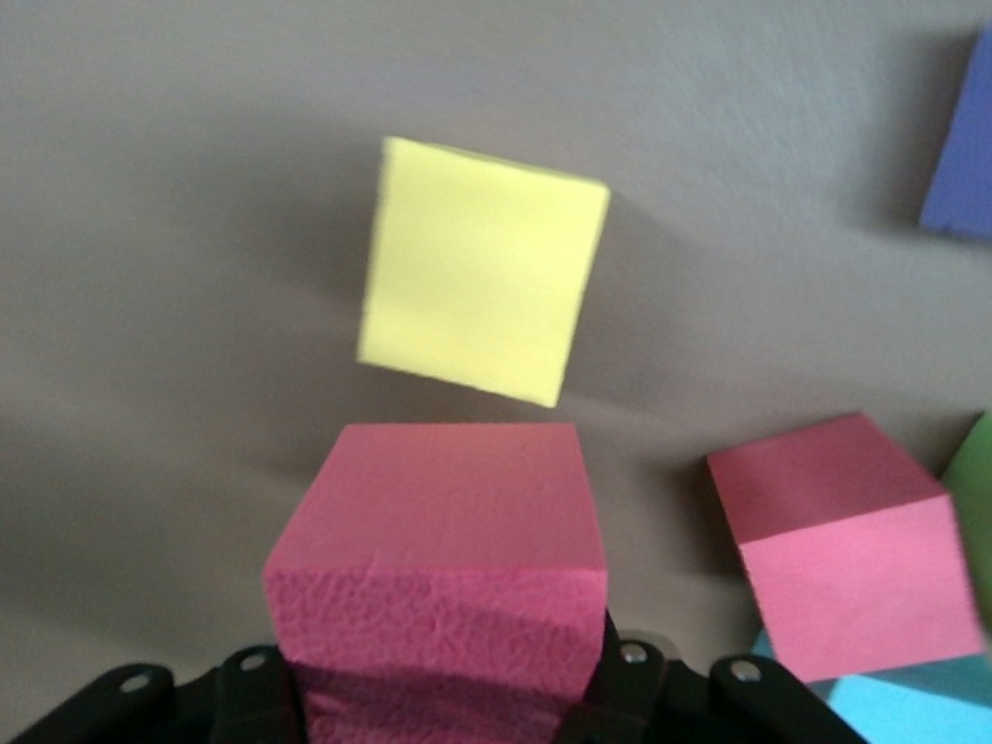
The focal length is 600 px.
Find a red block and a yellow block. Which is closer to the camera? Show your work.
Red block: at (439, 555), depth: about 10.4 cm
Yellow block: at (481, 272), depth: about 16.2 cm
Comparison: 10.4 < 16.2
Answer: red block
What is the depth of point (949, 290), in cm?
20.4
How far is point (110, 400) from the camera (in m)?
0.264
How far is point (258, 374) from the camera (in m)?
0.249
